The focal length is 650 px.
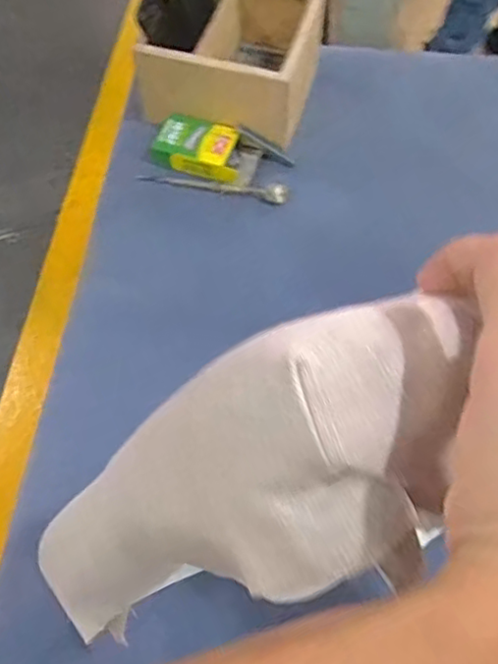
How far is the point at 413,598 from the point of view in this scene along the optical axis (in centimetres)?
18.5

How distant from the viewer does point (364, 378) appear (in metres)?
0.220

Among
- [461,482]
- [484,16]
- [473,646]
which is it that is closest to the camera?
[473,646]

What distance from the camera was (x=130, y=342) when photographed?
83.7 cm

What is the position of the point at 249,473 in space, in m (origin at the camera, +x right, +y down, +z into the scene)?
(0.000, 0.050, 0.230)

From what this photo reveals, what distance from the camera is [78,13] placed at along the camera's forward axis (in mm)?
2564

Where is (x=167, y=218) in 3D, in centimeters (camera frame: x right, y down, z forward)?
(-11.3, -15.7, 89.7)

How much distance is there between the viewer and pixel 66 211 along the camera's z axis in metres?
1.803

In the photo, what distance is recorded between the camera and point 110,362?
81.6 centimetres

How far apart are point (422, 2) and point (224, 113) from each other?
38.28 inches

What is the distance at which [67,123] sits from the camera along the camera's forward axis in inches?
84.07

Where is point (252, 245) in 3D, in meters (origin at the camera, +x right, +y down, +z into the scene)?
(0.005, -0.121, 0.905)

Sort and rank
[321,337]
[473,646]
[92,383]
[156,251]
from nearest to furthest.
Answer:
[473,646], [321,337], [92,383], [156,251]

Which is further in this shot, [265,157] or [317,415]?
[265,157]

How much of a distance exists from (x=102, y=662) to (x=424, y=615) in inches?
20.84

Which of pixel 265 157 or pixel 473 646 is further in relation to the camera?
pixel 265 157

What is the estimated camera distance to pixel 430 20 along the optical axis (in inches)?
63.95

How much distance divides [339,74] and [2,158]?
132.5 cm

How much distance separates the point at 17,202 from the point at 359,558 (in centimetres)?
191.4

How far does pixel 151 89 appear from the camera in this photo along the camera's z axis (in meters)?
0.895

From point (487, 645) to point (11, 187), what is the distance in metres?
2.016

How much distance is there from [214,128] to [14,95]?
141.9cm

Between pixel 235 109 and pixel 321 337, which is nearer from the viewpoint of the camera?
pixel 321 337
